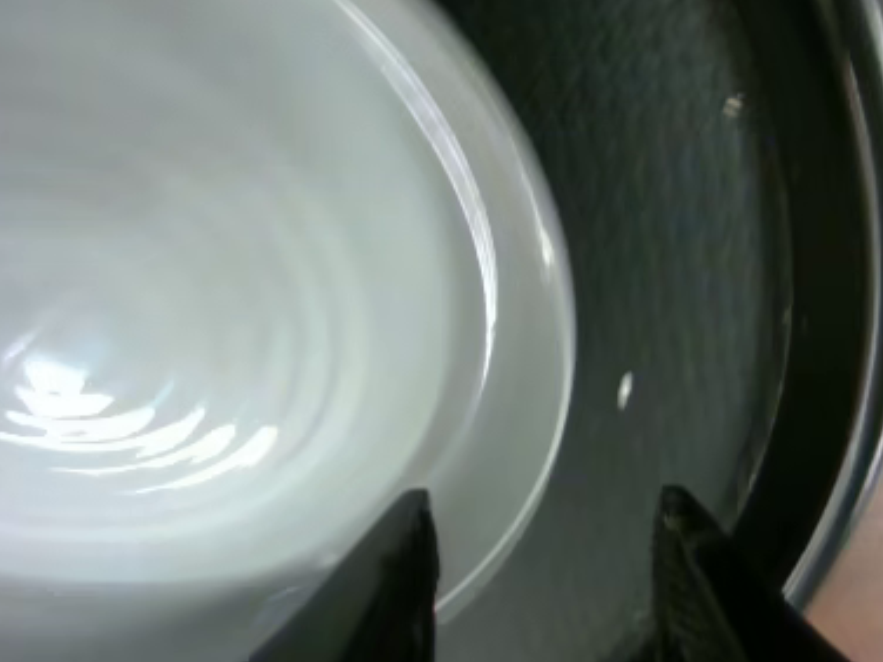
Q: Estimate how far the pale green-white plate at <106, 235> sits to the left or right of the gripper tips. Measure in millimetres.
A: left: 77
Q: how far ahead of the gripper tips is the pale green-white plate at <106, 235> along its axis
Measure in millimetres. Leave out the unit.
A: 50
